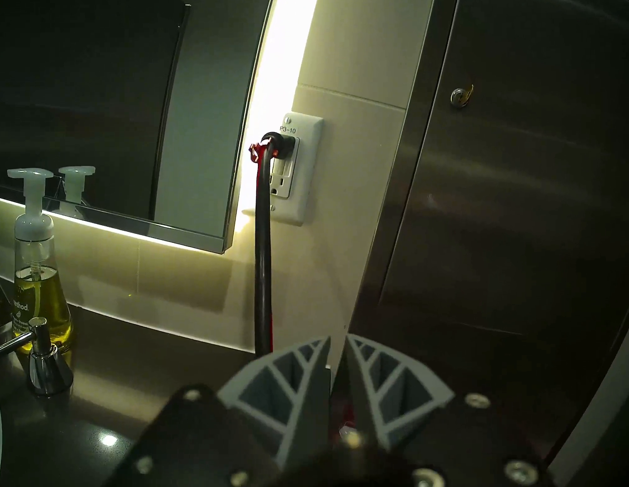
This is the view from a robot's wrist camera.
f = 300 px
The tabletop at (146, 359) — depth?
Answer: about 345 millimetres
camera to the surface at (112, 271) longer than camera to the lock at (458, 96)? (yes/no)
Answer: yes
More than 690 millimetres between the camera and the surface at (123, 117)? (yes/no)
Answer: no
Along the viewing direction, how far away is the surface at (110, 109)?
Answer: about 289 millimetres
Range to the surface at (106, 23)?
Answer: about 262 millimetres
Distance of the surface at (505, 100) from the lens?
Answer: about 305 millimetres
Could you tell me how far apart the lock at (458, 96) and the tabletop at (146, 359) really are?
Answer: about 468 millimetres
What's the distance from my viewpoint to the surface at (151, 131)?
Answer: about 289 millimetres
